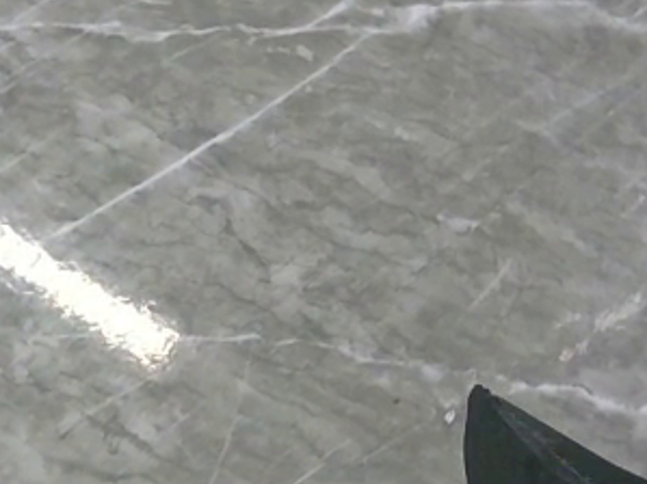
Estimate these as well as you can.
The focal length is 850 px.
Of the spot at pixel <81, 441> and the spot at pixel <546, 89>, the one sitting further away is the spot at pixel <546, 89>.
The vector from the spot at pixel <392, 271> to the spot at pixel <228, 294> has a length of 70 mm.
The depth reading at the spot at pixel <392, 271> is 362 mm.
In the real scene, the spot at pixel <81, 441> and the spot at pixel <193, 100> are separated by 158 mm, point to point.
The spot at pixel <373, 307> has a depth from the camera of 356 mm.
